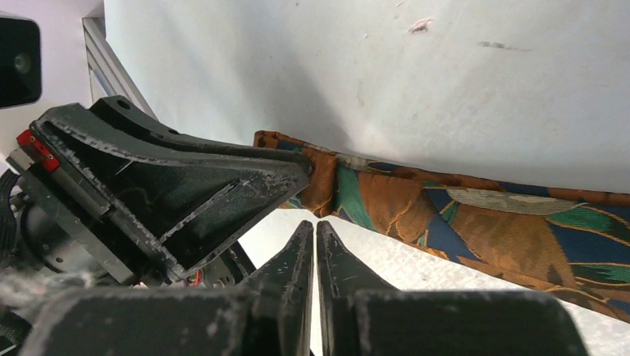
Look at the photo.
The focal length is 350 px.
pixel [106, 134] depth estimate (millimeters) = 159
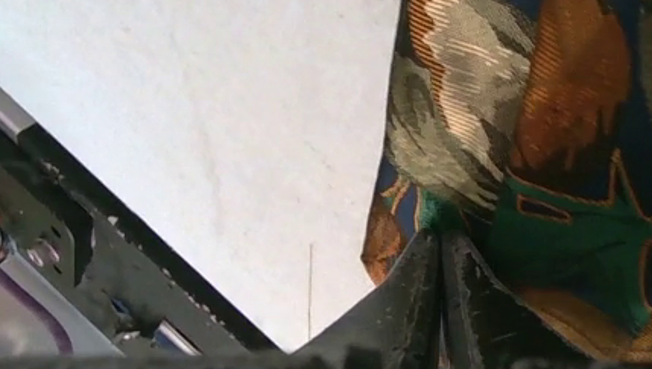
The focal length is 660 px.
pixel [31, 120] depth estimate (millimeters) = 283
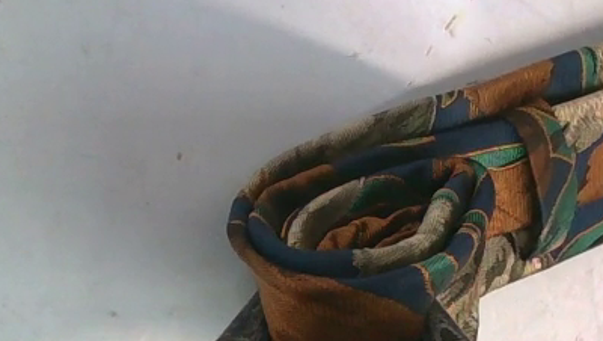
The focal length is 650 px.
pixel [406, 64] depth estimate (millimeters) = 169
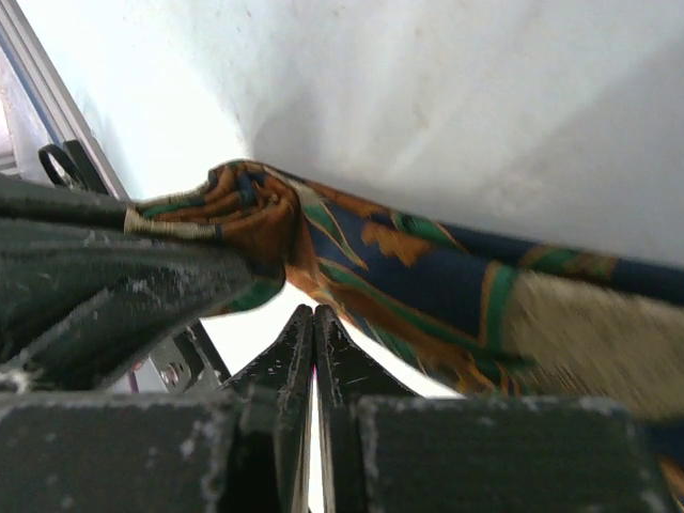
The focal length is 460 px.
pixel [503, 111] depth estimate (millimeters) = 96
